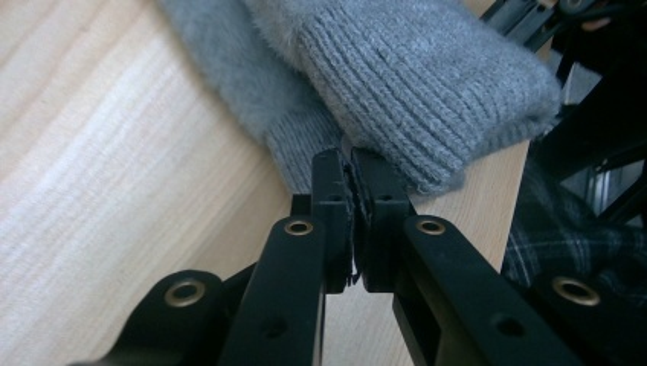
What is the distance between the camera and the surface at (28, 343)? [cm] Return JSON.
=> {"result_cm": 11.0}
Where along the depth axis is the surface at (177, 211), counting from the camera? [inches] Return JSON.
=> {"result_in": 5.4}
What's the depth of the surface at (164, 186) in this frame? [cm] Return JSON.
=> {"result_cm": 13.8}
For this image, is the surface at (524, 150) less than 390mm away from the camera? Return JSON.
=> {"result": true}
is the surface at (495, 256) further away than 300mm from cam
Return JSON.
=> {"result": false}
